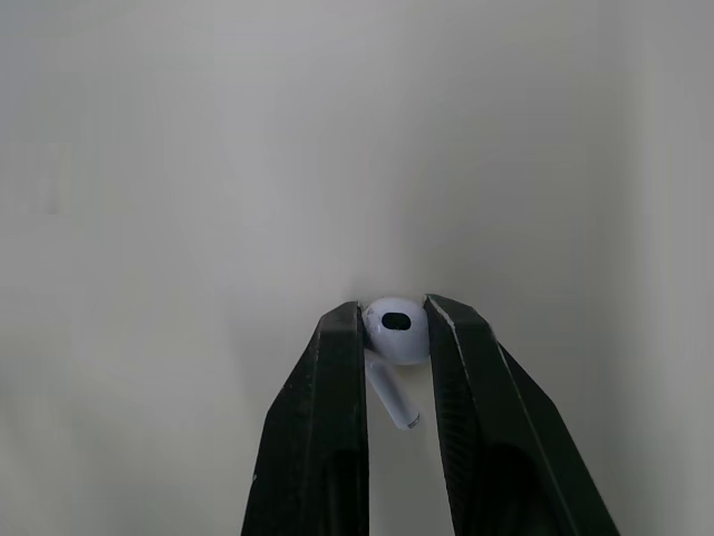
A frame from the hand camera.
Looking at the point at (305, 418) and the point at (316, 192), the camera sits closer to the point at (305, 418).
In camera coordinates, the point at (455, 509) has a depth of 7.3cm.
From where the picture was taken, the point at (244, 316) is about 11.1cm away.
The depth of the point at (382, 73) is 9.4cm.
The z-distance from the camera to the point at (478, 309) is 10.3cm.
